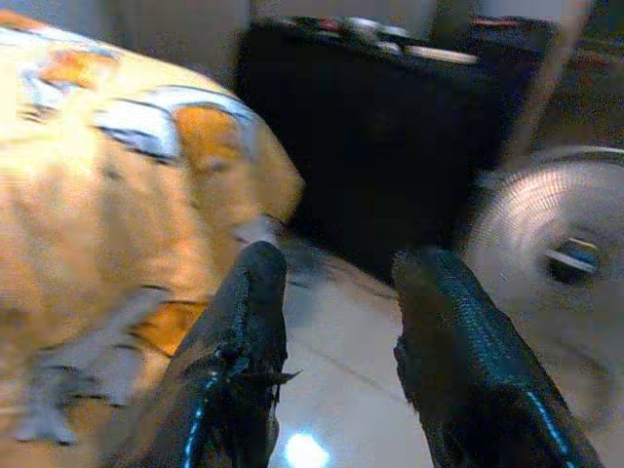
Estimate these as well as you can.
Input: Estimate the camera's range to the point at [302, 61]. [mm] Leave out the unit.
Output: 900
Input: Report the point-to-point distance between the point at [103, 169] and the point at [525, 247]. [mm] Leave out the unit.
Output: 755
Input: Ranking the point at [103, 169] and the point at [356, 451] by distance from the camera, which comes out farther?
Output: point at [356, 451]
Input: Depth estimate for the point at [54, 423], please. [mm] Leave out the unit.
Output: 497
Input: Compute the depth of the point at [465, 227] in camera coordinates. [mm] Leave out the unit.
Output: 913
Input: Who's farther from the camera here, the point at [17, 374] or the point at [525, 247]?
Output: point at [525, 247]
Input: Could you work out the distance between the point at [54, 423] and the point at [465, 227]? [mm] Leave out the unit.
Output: 835
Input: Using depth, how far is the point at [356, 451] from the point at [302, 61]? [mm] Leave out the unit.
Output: 831
